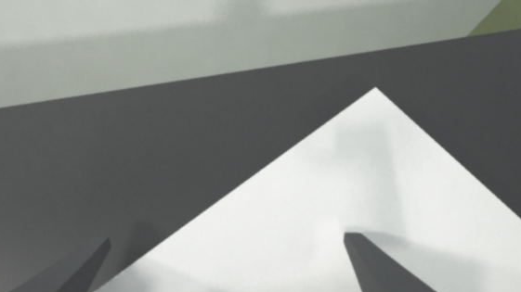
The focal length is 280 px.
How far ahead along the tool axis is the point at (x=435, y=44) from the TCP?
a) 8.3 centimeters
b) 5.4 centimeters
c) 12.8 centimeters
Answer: c)
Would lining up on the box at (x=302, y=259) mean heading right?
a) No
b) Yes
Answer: b)
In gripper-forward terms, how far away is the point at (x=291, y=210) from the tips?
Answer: 1.1 centimeters
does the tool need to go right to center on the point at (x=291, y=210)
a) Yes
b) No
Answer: a)
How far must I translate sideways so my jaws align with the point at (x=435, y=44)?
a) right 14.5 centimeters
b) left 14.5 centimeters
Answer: a)
